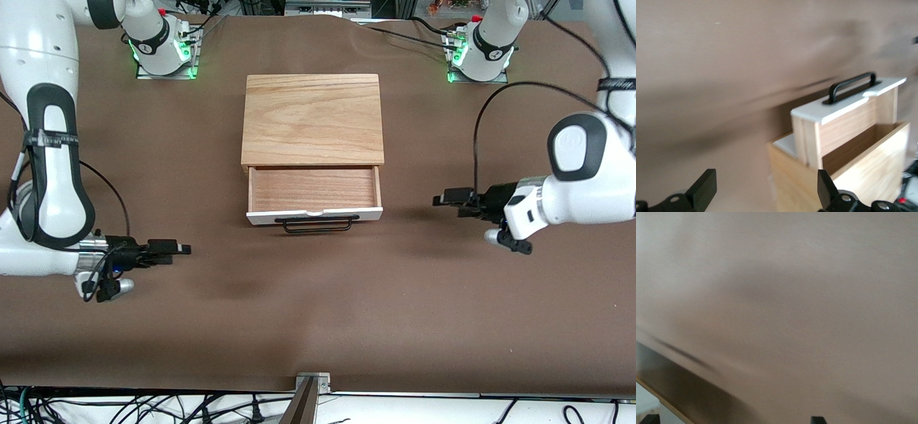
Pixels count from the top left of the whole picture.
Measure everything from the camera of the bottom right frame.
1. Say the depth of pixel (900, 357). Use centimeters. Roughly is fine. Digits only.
23
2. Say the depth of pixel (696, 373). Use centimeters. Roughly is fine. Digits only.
42
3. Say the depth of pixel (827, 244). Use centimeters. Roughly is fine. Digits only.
26
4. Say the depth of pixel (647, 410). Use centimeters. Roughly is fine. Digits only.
29
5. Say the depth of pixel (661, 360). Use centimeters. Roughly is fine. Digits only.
49
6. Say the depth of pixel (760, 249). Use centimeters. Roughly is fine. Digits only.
32
